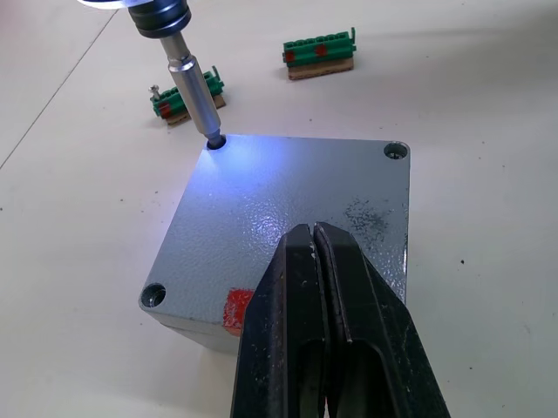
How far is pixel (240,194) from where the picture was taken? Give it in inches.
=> 4.5 inches
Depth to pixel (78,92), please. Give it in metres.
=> 0.253 metres
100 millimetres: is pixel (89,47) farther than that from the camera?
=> Yep
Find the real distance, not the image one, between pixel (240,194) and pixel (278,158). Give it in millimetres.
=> 19 millimetres
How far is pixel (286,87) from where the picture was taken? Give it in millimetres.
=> 221 millimetres
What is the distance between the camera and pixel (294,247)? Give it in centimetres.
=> 8.6 centimetres
